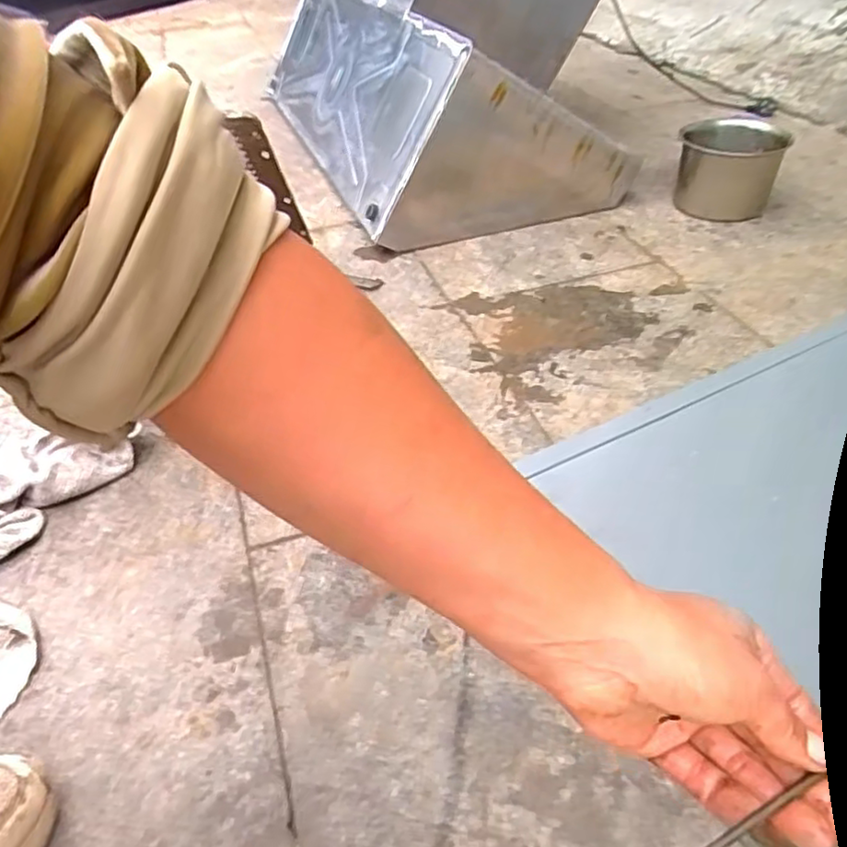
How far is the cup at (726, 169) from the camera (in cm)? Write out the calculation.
Opposite edges: (679, 139), (793, 139)
Actual size ≈ 17.9 cm
Size in the image = 793 − 679 = 114 px
Focal length ≈ 660 px
Depth = focal length × actual size ÷ size in the image = 660 × 17.9 ÷ 114 = 103.6 cm
